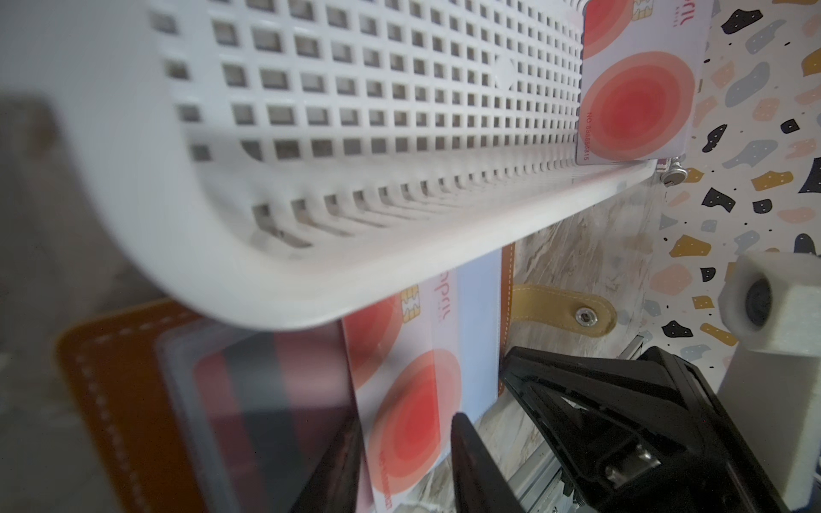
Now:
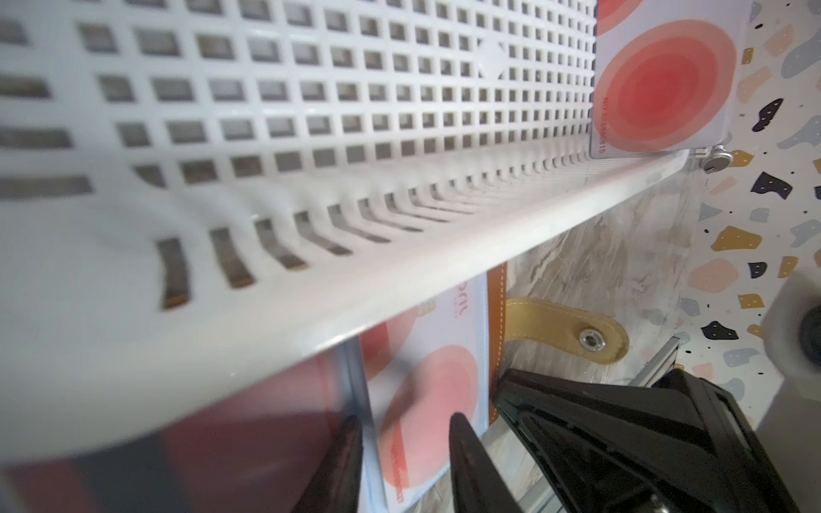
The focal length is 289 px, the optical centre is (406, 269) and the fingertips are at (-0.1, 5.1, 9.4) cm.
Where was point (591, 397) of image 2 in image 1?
[585, 367]
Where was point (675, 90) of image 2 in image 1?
[647, 109]
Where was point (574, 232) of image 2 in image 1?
[562, 229]
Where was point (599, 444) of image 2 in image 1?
[593, 404]
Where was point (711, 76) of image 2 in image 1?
[675, 99]
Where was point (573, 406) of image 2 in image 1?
[570, 375]
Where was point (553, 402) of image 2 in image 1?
[554, 372]
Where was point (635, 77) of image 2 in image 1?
[614, 96]
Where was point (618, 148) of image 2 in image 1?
[599, 156]
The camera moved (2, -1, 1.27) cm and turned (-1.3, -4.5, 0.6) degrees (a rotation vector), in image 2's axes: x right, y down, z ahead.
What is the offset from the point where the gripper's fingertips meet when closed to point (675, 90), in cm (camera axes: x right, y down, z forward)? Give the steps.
Match in image 1: (647, 109)
Lens distortion: small
Corrected for the turn = (647, 109) rotated by (1.3, 4.5, -0.6) degrees = (690, 85)
Parallax in x = 690 - 675 = 15 px
Pixels from centre = 690 - 406 = 284 px
Depth = (focal length * move right - pixels from centre * move ahead) / parallax = (289 * 2 - 284 * 1.27) / 15 = (578 - 360.68) / 15 = 217.32 / 15 = 14.5 cm
Right of the camera ≈ 13.5 cm
Down from the camera ≈ -8.4 cm
Offset = (right, down, depth) - fingertips = (13.5, -8.4, 14.5) - (-0.1, 5.1, 9.4) = (13.6, -13.5, 5.1) cm
Would the fingertips close on that exact spot? no
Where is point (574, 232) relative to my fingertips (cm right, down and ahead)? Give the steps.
Match in image 1: (562, 229)
Lens distortion: small
Corrected for the turn = (562, 229) rotated by (1.3, 4.5, -0.6) degrees = (593, 218)
Parallax in x = 593 - 574 = 19 px
Pixels from centre = 593 - 406 = 187 px
Depth = (focal length * move right - pixels from centre * move ahead) / parallax = (289 * 2 - 187 * 1.27) / 19 = (578 - 237.49) / 19 = 340.51 / 19 = 17.9 cm
Right of the camera ≈ 10.5 cm
Down from the camera ≈ -2.1 cm
Offset = (right, down, depth) - fingertips = (10.5, -2.1, 17.9) - (-0.1, 5.1, 9.4) = (10.6, -7.2, 8.5) cm
Would the fingertips close on that exact spot? no
